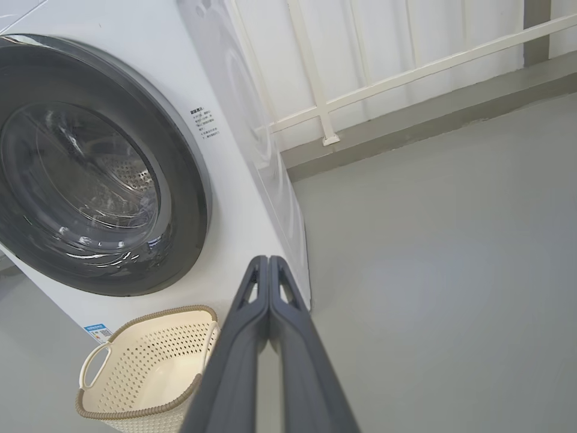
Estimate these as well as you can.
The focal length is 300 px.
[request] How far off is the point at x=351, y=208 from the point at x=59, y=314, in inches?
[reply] 41.9 inches
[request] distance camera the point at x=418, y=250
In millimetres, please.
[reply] 679 millimetres
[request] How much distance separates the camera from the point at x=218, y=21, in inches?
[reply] 19.7 inches
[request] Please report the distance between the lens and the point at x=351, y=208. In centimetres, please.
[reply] 90.6 centimetres
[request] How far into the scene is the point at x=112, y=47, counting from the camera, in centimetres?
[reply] 35.4 centimetres
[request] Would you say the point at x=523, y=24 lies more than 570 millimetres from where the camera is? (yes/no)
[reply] Yes
